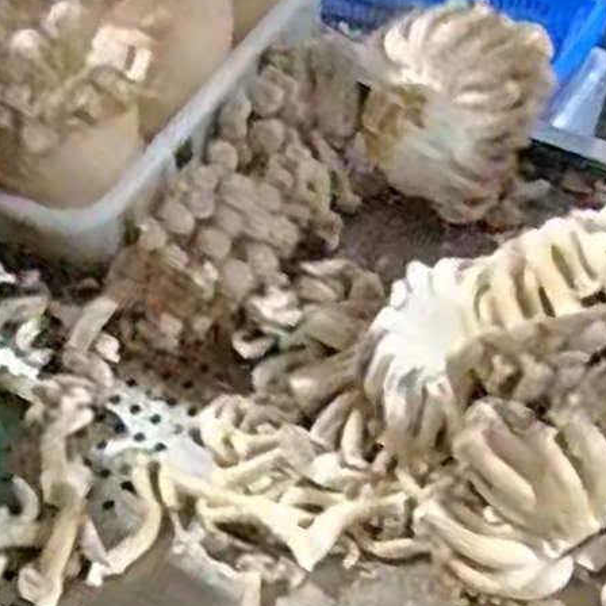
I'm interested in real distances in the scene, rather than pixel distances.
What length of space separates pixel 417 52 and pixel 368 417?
0.308 metres

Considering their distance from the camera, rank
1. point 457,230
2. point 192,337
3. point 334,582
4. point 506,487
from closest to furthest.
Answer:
point 506,487 → point 334,582 → point 192,337 → point 457,230

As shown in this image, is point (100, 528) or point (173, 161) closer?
point (100, 528)

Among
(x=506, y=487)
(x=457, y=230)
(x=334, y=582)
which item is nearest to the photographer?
(x=506, y=487)

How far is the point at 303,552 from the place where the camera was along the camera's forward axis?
0.685m

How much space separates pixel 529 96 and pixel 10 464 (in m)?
0.510

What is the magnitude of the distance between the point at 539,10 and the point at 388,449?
951 mm

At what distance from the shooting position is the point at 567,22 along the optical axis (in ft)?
4.929

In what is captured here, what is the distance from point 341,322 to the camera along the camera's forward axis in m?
0.853

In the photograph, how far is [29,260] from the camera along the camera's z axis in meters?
0.907

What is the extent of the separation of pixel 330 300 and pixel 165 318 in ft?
0.434

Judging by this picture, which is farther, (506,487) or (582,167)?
(582,167)

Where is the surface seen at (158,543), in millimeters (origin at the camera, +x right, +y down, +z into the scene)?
(-99, 166, 723)

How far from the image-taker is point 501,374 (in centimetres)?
67.6

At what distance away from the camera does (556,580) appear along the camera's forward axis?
2.196ft

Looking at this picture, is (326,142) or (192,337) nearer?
(192,337)

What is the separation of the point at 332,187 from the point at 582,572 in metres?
0.445

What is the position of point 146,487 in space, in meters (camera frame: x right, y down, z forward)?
(-0.111, 0.131, 0.749)

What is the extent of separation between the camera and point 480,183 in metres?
0.928

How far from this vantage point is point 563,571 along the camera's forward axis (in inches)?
26.39

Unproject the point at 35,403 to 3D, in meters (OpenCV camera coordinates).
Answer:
(-0.205, 0.078, 0.820)

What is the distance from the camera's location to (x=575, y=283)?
2.172 ft

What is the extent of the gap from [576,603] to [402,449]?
0.163m
